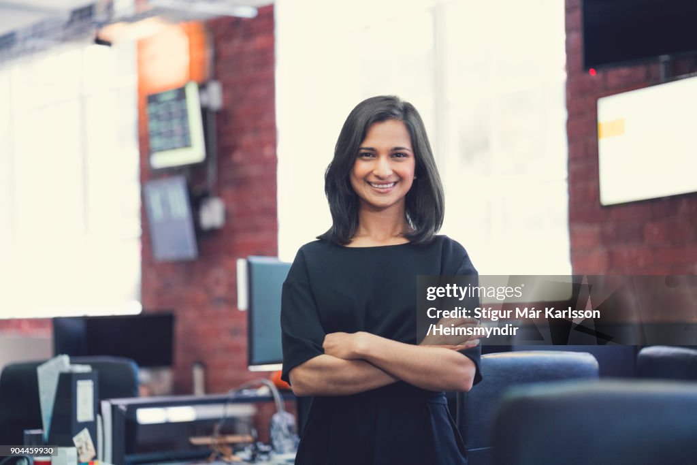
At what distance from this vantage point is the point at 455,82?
5.02m

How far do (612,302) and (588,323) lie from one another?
88cm

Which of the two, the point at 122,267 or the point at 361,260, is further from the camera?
the point at 122,267

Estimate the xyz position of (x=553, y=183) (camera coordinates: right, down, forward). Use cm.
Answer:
(101, -24, 449)

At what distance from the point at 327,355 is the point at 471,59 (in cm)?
366

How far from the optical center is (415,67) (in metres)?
5.22

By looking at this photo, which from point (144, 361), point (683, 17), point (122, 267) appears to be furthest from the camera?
point (122, 267)

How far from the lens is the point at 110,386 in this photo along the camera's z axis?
11.9 feet

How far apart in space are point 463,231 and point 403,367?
3.48m

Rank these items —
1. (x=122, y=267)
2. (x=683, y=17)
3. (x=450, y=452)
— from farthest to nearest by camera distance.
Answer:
(x=122, y=267), (x=683, y=17), (x=450, y=452)

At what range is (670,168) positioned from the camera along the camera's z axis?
3391mm

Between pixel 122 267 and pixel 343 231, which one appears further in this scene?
pixel 122 267

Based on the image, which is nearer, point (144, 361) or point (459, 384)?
point (459, 384)

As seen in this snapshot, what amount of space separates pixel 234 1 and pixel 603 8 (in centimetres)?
264

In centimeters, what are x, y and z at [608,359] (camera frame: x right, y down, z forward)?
(74, 36, 259)

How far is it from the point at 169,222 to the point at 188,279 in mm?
414

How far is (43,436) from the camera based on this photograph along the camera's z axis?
2391 mm

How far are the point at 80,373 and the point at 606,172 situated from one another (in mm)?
2242

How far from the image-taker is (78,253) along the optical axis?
754 cm

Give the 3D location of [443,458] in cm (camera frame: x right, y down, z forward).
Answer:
(16, 38, 152)

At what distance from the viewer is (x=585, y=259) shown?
408 centimetres

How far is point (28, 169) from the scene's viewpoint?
8.15 meters

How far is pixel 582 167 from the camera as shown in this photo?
412 cm
